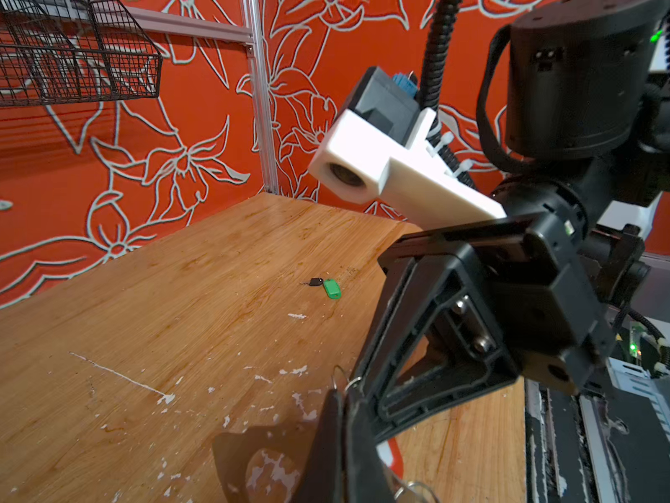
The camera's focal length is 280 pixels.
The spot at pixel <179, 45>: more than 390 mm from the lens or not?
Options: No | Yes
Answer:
Yes
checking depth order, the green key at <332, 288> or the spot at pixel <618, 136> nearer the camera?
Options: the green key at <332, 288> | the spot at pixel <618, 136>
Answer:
the spot at pixel <618, 136>
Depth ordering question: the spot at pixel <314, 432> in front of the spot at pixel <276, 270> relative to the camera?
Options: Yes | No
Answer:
Yes
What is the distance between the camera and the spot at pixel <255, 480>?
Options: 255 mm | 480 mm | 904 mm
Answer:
255 mm
